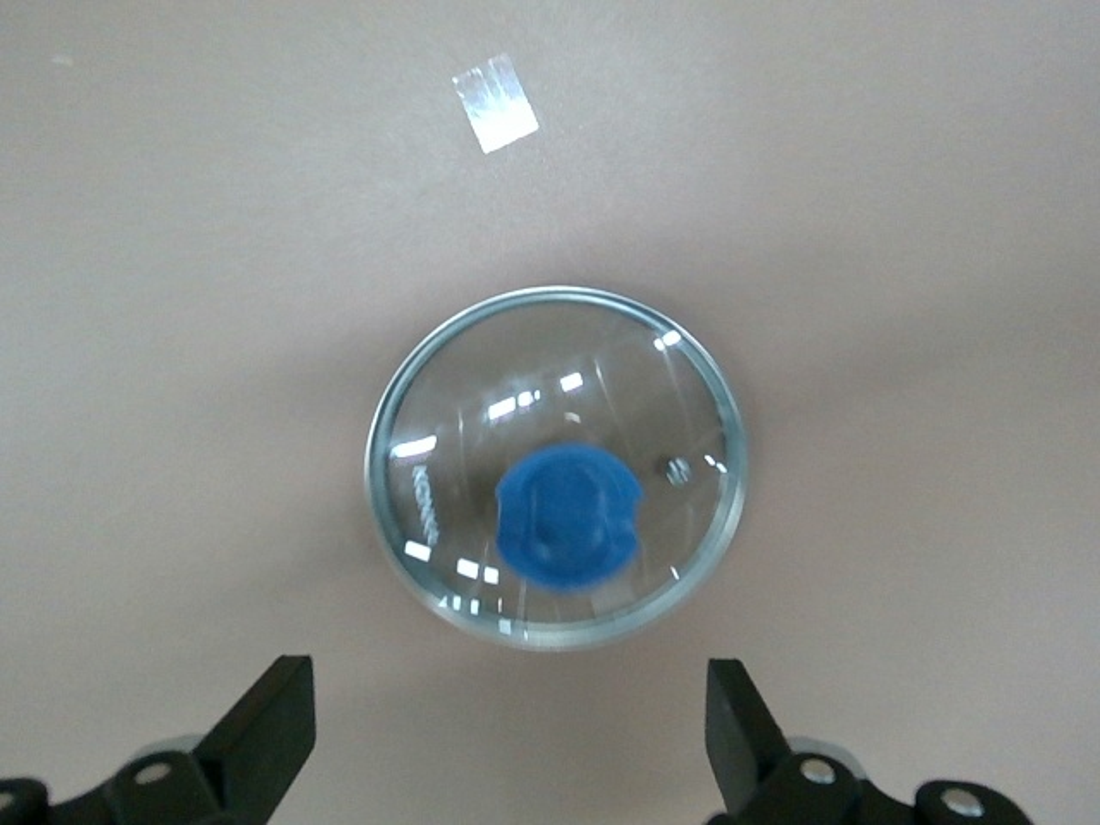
Can I get the width of the lid at (557, 468) in centimeters?

16.9 cm.

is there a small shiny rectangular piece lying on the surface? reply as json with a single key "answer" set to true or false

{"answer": true}

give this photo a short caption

glass lid between gripper fingers on a plain surface

Would you say the blue knob at (568, 518) is wider than 2 cm?

Yes.

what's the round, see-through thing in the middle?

it's a glass lid, like one for a pot or pan.

